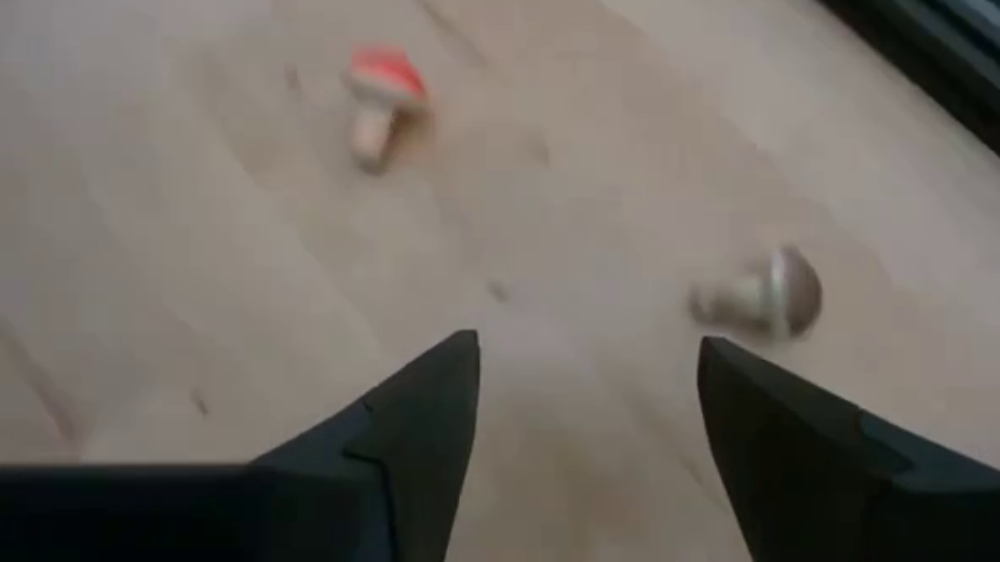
Say whether the red-capped mushroom located at 384,78 is less than 2 inches from the pincer tips. (Y/N) N
The small pale mushroom located at 767,301 left of the gripper? (Y/N) N
The small pale mushroom located at 767,301: how far in front of the fingers, along the direction the hand points in inches? Approx. 2.7 inches
